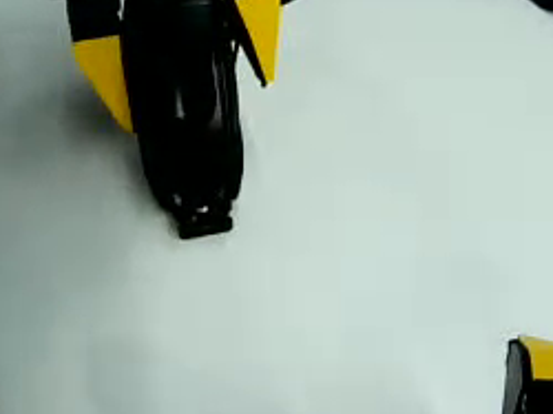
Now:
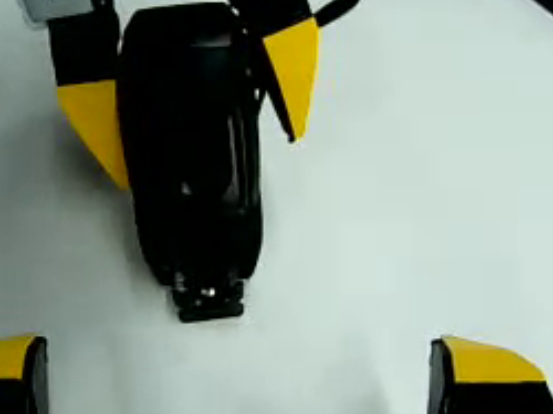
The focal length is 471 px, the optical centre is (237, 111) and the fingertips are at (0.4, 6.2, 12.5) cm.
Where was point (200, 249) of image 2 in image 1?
[192, 169]
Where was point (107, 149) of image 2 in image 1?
[114, 92]
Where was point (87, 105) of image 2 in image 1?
[97, 56]
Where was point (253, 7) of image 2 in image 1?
out of view
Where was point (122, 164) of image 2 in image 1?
[126, 104]
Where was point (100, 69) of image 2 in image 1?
[107, 27]
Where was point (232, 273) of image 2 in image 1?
[220, 192]
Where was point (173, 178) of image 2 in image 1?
[169, 102]
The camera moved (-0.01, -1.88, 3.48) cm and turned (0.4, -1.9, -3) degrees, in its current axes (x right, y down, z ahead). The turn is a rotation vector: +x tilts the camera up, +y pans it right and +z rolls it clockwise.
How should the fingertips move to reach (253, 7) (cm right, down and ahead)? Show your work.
In image 1: out of view, so can't triangulate
Depth by eye ≈ 16.1 cm
Right of the camera = (x - centre x) · depth / focal length = (253 - 237) · 16.1 / 471 = 0.5 cm
Down from the camera = (y - centre y) · depth / focal length = (7 - 111) · 16.1 / 471 = -3.6 cm
Offset = (right, down, depth) - fingertips = (0.5, -3.6, 16.1) - (0.4, 6.2, 12.5) = (0.1, -9.8, 3.6) cm
Between the fingers? no
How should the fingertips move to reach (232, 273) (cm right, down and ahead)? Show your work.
In image 1: (220, 192)
Lens distortion: small
With the camera's turn undone = (220, 192) rotated by (-0.4, 1.9, 3) degrees = (231, 195)
Disparity in y = 195 - 273 = -78 px
Pixels from centre = 195 - 111 = 84 px
Depth = (focal length · move down - pixels from centre · move ahead) / disparity = (471 · (-1.88) - 84 · 3.48) / (-78) = (-885.48 - 292.32) / (-78) = -1177.8 / (-78) = 15.1 cm
Right of the camera ≈ -0.2 cm
Down from the camera ≈ 5.4 cm
Offset = (right, down, depth) - fingertips = (-0.2, 5.4, 15.1) - (0.4, 6.2, 12.5) = (-0.6, -0.8, 2.6) cm
Between the fingers? no
